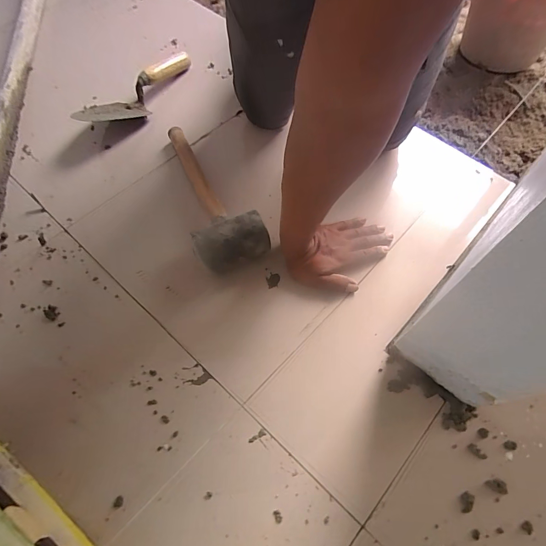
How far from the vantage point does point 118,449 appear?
15.83 inches

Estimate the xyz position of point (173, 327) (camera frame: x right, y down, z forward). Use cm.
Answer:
(-13.8, 8.0, 47.7)

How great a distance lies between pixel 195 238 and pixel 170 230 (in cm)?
10.9

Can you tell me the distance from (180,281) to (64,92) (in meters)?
0.53

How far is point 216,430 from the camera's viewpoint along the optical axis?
0.41 m

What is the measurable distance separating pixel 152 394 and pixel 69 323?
16.4cm

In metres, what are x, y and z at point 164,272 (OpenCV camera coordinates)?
(-0.162, 0.003, 0.521)

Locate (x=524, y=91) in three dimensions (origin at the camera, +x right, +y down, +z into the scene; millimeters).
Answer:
(557, -395, 715)

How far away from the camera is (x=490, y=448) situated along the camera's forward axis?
0.38 metres

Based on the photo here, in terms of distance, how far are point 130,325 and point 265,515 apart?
0.30 m

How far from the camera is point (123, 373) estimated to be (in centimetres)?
44.8

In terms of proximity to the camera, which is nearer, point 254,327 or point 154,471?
point 154,471

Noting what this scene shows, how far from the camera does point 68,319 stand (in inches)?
19.24

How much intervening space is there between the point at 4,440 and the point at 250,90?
1.988ft

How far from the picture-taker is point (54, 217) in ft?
1.89

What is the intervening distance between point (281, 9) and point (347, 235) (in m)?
0.33

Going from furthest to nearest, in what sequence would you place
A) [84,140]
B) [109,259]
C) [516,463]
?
[84,140] > [109,259] > [516,463]

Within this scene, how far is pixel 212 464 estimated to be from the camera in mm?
390

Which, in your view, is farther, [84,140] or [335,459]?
[84,140]

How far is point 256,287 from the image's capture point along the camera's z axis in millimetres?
505

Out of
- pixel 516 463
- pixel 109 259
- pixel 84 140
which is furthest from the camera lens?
pixel 84 140

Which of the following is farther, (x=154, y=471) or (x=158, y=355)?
(x=158, y=355)

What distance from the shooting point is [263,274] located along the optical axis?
51.0 centimetres
